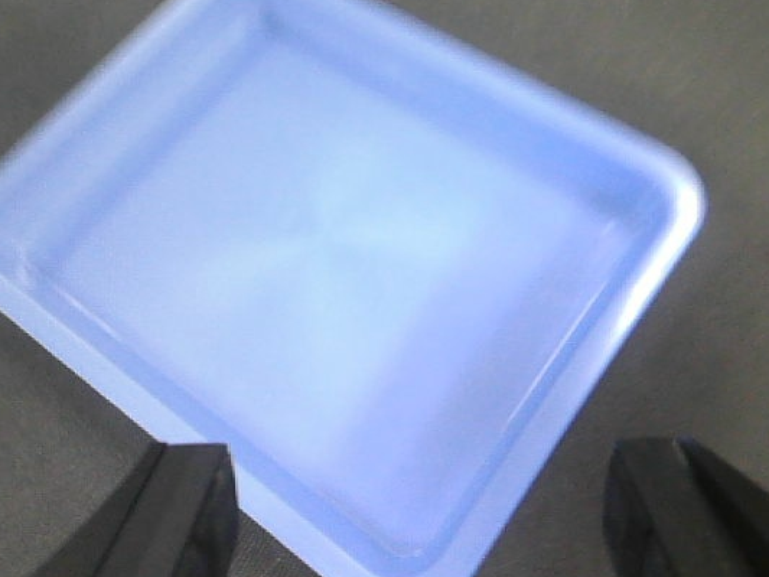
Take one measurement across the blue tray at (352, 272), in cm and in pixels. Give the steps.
Actual span ≈ 31.8 cm
Endpoints: (75, 92), (573, 415)
Apparent span = √((573 - 75)² + (415 - 92)²) = 594 px
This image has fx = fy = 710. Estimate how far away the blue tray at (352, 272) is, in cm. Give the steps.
Depth = focal length · actual span / apparent span = 710 · 31.8 / 594 = 38.0 cm
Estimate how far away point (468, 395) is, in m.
0.368
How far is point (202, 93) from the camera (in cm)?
45.2
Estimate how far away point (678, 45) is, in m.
0.447
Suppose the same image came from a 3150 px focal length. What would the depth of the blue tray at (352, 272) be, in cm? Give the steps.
Depth = focal length · actual span / apparent span = 3150 · 31.8 / 594 = 168.6 cm
